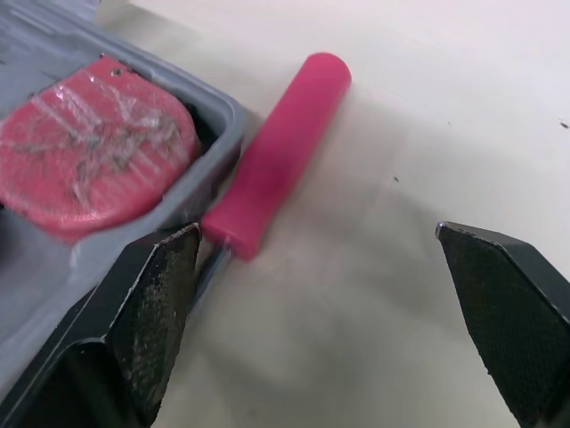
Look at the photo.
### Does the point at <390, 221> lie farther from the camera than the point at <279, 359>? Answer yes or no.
yes

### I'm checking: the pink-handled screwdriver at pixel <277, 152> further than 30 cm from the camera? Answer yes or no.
no

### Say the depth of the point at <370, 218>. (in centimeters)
12.8 cm

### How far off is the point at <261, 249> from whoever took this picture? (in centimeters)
11.7 cm

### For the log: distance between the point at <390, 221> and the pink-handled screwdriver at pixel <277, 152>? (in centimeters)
4.8 cm

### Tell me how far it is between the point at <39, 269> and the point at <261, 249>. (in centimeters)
6.6 cm

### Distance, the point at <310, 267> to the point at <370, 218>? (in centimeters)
3.0 cm

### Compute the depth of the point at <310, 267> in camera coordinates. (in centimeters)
11.6 cm

